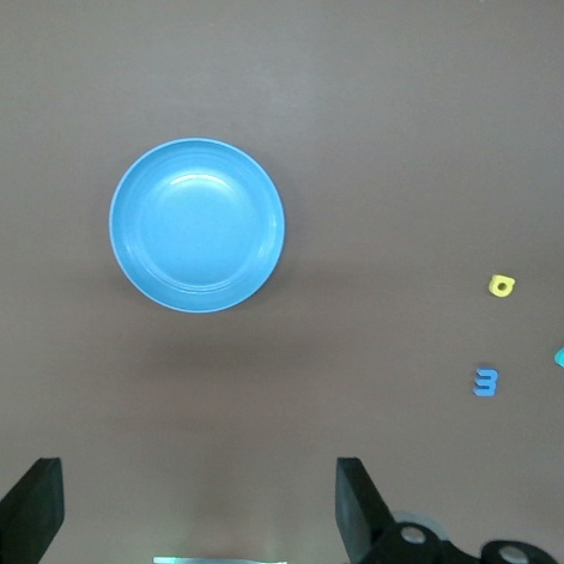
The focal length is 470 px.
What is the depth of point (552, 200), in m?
0.537
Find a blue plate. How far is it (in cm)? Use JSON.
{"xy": [195, 214], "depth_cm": 54.0}
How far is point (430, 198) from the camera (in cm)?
53.8
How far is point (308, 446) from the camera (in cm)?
62.0
